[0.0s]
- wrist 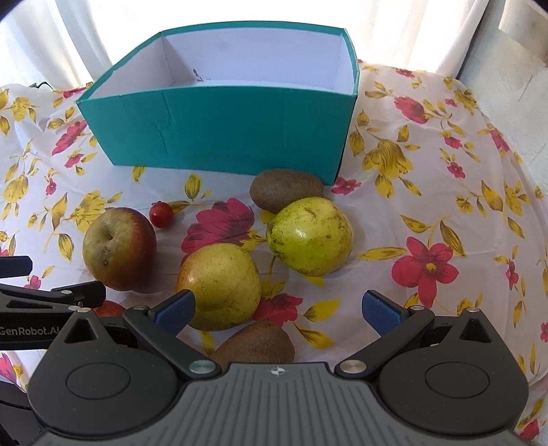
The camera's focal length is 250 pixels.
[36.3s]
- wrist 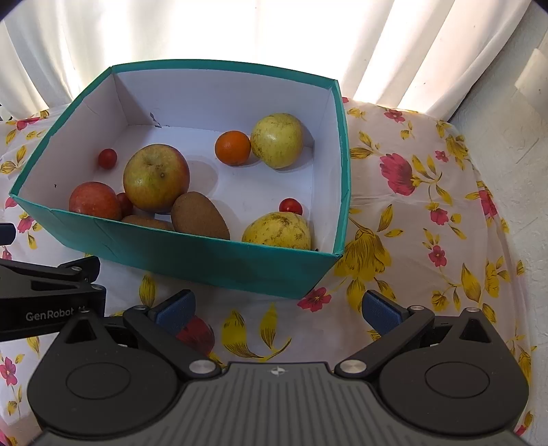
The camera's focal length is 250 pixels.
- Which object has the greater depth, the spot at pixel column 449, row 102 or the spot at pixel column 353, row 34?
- Farther: the spot at pixel column 449, row 102
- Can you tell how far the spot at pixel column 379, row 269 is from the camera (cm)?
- Roughly 26.1 cm from the viewpoint.
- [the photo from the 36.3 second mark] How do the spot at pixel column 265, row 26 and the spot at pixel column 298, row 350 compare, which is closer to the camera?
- The spot at pixel column 298, row 350 is the nearer one.
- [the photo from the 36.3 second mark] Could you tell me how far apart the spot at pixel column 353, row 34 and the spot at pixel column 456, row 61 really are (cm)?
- Best guess: 21.2 cm.
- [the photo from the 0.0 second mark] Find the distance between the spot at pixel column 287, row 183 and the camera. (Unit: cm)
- Around 21.8 cm.
